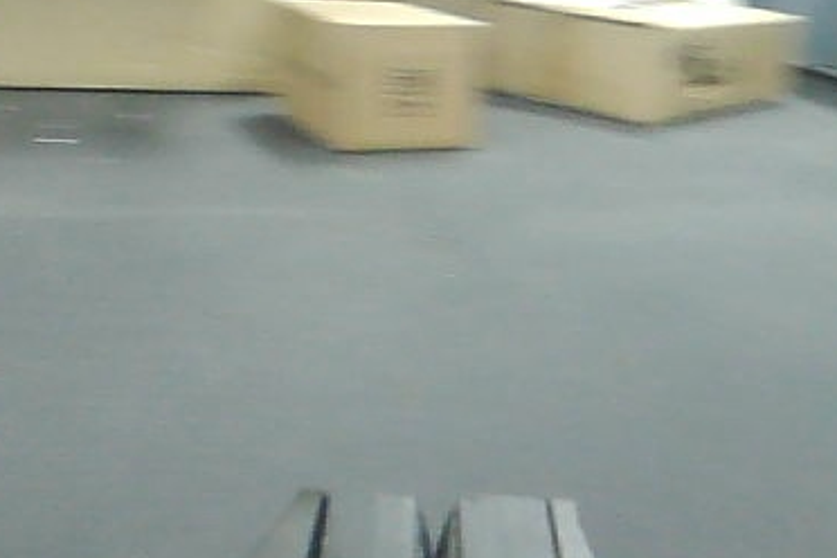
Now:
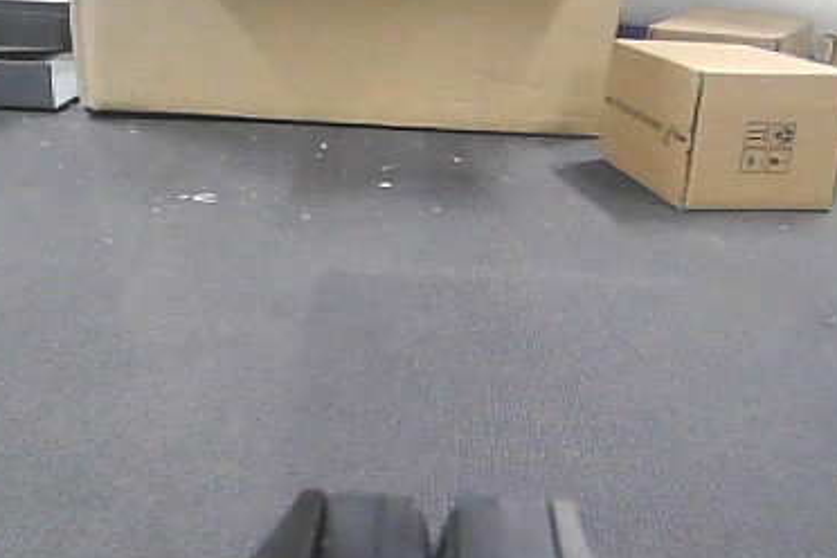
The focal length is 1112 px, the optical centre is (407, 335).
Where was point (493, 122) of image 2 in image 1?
[177, 82]
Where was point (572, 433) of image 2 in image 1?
[201, 335]
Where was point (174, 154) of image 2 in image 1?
out of view
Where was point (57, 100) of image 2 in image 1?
out of view
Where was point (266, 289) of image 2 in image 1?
out of view
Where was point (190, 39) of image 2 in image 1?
out of view
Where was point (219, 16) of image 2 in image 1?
out of view
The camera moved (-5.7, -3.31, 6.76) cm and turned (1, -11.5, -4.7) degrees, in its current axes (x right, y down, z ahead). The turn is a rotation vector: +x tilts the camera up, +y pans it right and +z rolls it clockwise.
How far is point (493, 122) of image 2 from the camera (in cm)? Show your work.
In image 1: (177, 82)
Lens distortion: small
Corrected for the turn = (177, 82) rotated by (-1, 11.5, 4.7) degrees = (424, 98)
Shift in x = 424 - 493 = -69 px
Pixels from centre = 424 - 407 = 17 px
Depth = (focal length * move right - pixels from centre * move ahead) / shift = (1112 * (-5.7) - 17 * 6.76) / (-69) = (-6338.4 - 114.92) / (-69) = -6453.32 / (-69) = 93.5 cm
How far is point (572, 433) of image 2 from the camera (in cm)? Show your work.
In image 1: (201, 335)
Lens distortion: small
Corrected for the turn = (201, 335) rotated by (-1, 11.5, 4.7) degrees = (426, 347)
Shift in x = 426 - 572 = -146 px
Pixels from centre = 426 - 407 = 19 px
Depth = (focal length * move right - pixels from centre * move ahead) / shift = (1112 * (-5.7) - 19 * 6.76) / (-146) = (-6338.4 - 128.44) / (-146) = -6466.84 / (-146) = 44.3 cm
